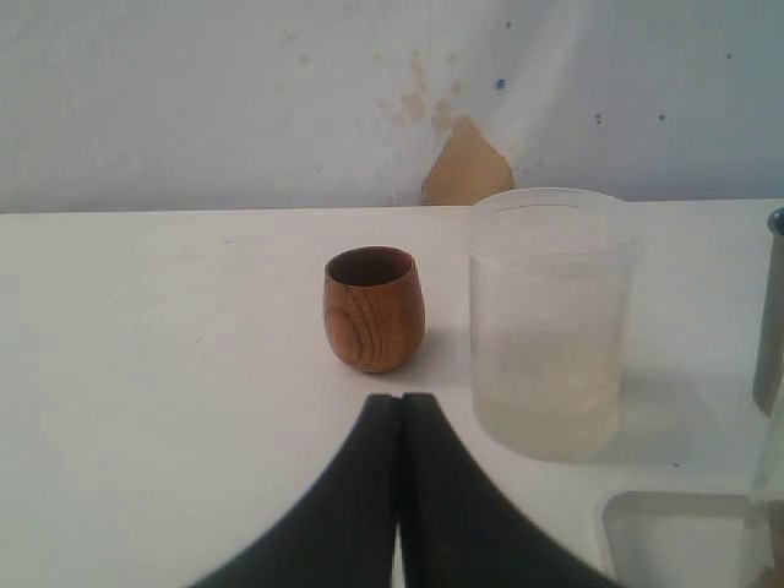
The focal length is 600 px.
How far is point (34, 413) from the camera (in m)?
0.43
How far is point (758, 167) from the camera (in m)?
0.68
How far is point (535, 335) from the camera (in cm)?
32.7
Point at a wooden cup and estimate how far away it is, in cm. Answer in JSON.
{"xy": [374, 305], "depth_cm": 40.3}
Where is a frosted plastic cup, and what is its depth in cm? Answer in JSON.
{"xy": [554, 250], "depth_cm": 31.0}
